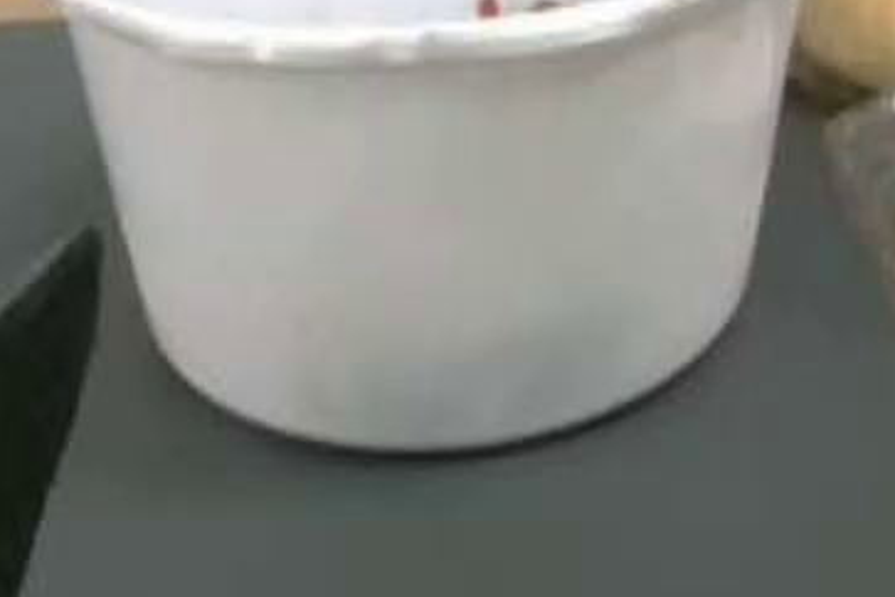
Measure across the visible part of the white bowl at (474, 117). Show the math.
Actual size: about 17.1 cm
Edge pixels: (110, 173), (782, 70)
Size in pixels = sqrt((782 - 110)^2 + (173 - 70)^2) = 680 px
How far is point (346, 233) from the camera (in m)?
0.267
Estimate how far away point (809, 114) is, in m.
0.449
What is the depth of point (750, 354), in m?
0.331
